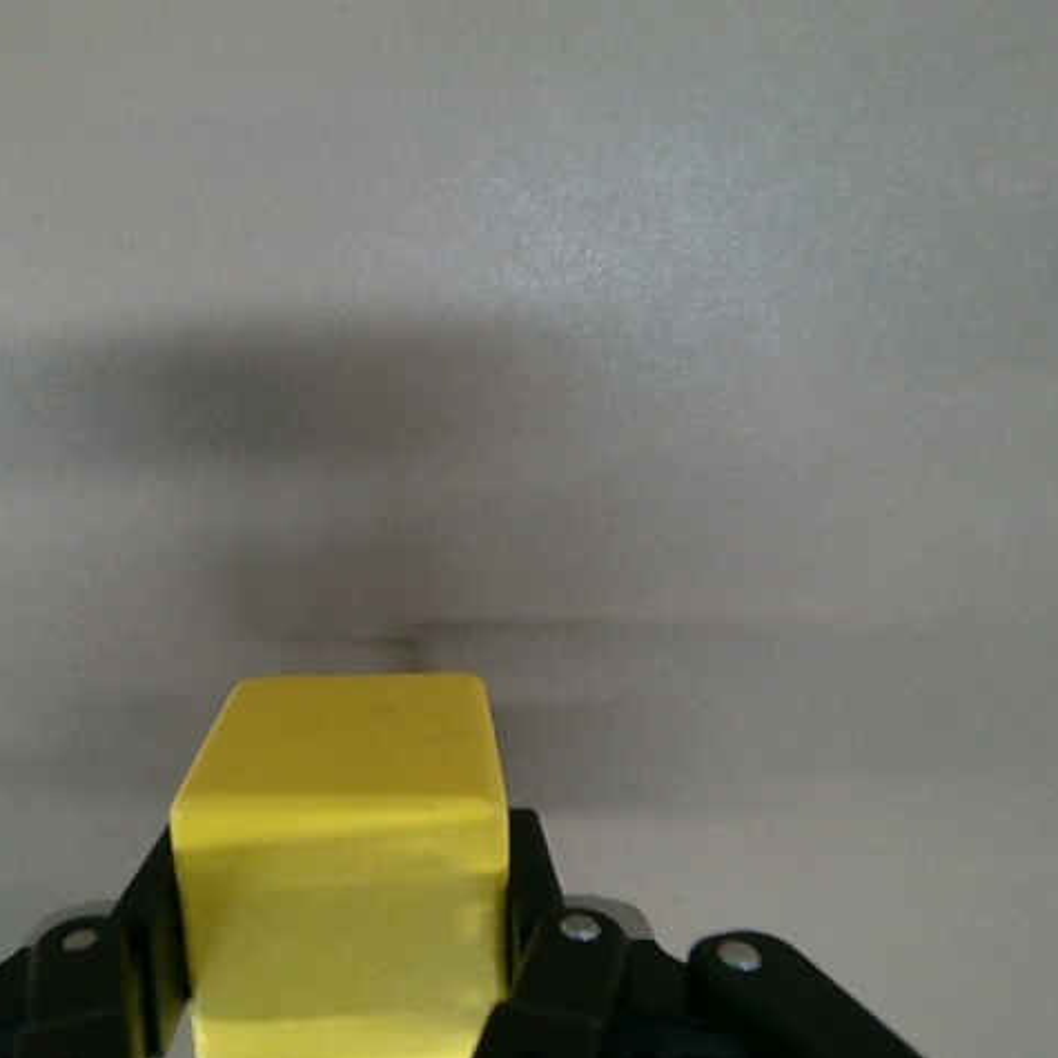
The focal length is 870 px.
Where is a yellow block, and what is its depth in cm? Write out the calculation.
Pixel: (344, 807)
Opposite edges: (177, 872), (506, 872)
Span in the image = 506 - 177 = 329 px
Real span ~ 5.0 cm
Depth = focal length * real span / span in the image = 870 * 5.0 / 329 = 13.2 cm
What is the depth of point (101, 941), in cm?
11.2
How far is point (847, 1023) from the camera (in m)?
0.094
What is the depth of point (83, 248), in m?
0.182
